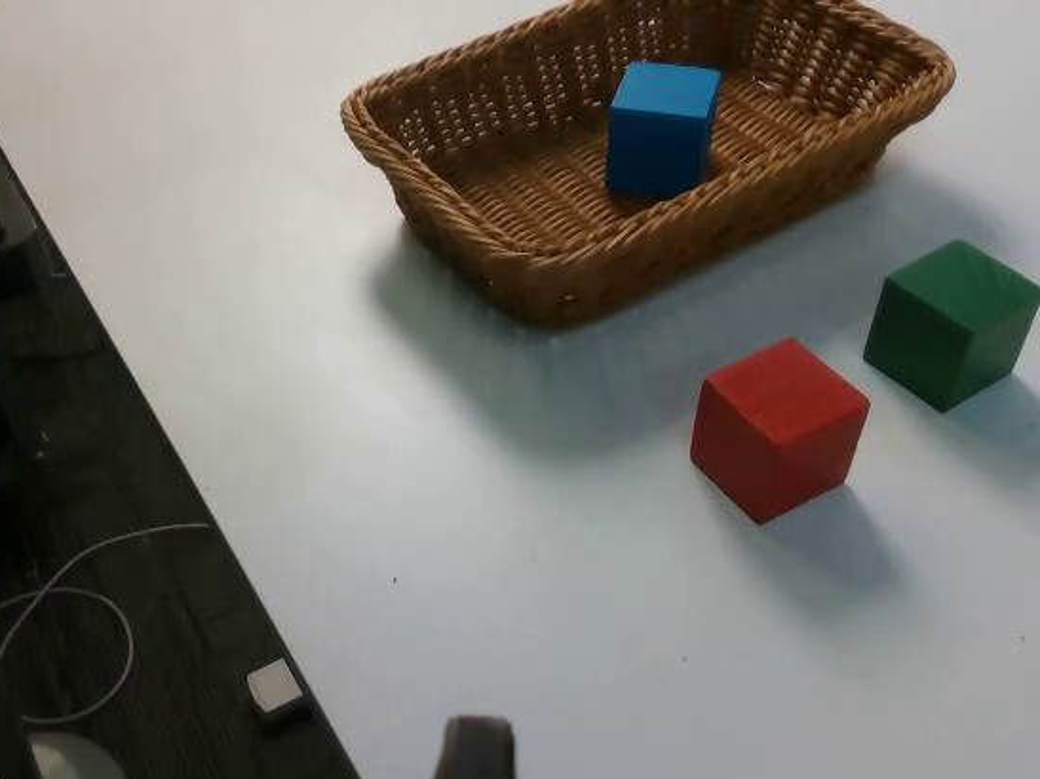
Query: How broad is the red cube located at (780, 422)?
[A] 1.9 inches
[B] 2.9 inches
[C] 4.5 inches
[D] 1.3 inches
Result: B
Query: From where this photo was taken, how far away is the wicker basket?
[A] 39.7 inches
[B] 26.7 inches
Result: B
Query: Distance from the red cube located at (780, 422) to the blue cube located at (662, 113)?
[A] 8.5 inches
[B] 15.2 inches
Result: A
Query: Which of these is closer to the viewer: the red cube located at (780, 422) or the blue cube located at (662, 113)?
[A] the blue cube
[B] the red cube
Result: B
